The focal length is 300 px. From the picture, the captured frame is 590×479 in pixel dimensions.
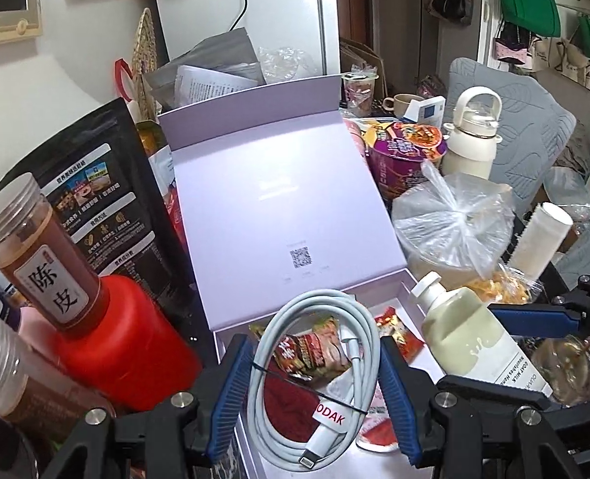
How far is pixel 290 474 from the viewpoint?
221mm

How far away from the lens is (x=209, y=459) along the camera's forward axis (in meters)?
0.060

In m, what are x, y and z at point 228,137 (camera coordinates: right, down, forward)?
(-0.082, -0.127, 0.353)

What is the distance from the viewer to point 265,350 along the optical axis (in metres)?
0.116

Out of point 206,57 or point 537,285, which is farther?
point 206,57

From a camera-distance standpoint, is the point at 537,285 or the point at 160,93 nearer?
the point at 537,285

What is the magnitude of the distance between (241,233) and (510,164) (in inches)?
23.64

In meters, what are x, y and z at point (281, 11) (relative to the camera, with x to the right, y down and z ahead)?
(-0.048, -0.652, 0.679)

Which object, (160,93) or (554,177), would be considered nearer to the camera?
(160,93)

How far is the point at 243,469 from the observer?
0.230m

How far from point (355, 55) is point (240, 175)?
85.5 centimetres

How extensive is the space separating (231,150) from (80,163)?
178 mm

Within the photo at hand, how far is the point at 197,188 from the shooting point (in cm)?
32.9

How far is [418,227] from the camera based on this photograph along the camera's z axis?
1.022 ft

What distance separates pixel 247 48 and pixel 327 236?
0.336 m

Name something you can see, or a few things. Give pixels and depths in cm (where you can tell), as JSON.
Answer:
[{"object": "box lid", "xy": [282, 220], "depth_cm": 32.3}, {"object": "coiled white charging cable", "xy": [316, 373]}, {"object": "red bottle", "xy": [119, 348], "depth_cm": 18.6}]

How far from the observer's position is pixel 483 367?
0.377ft

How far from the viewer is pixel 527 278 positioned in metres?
0.319
